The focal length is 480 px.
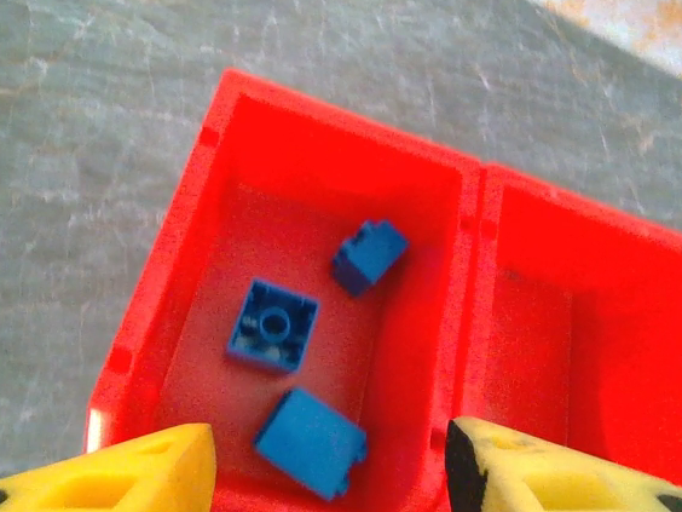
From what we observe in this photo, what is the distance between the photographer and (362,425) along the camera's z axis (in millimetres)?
230

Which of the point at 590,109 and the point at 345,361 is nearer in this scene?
the point at 345,361

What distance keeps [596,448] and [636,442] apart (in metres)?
0.023

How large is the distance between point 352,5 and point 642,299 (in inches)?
10.35

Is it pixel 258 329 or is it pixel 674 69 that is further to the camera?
pixel 674 69

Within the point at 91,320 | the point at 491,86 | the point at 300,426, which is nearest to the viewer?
the point at 300,426

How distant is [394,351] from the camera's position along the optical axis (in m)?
0.222

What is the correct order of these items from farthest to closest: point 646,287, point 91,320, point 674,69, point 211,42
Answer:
point 674,69 → point 211,42 → point 646,287 → point 91,320

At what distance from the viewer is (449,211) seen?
8.46 inches

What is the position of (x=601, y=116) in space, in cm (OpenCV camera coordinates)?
(19.8, -10.5, 37.0)

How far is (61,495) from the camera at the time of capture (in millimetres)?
66

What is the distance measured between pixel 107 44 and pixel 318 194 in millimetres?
156

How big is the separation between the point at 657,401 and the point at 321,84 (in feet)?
0.831

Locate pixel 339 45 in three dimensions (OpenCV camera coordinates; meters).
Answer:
(-0.001, -0.141, 0.322)

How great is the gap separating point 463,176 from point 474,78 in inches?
6.61

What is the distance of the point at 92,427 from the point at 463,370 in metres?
0.131

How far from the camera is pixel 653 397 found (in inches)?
8.94

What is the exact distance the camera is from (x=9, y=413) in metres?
0.200

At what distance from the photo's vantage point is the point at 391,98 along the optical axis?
12.55 inches

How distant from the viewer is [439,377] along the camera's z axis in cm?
17.7

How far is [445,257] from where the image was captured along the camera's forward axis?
20.3cm

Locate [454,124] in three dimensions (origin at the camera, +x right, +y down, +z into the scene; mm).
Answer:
(76, -89, 326)

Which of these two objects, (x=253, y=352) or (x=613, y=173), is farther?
(x=613, y=173)
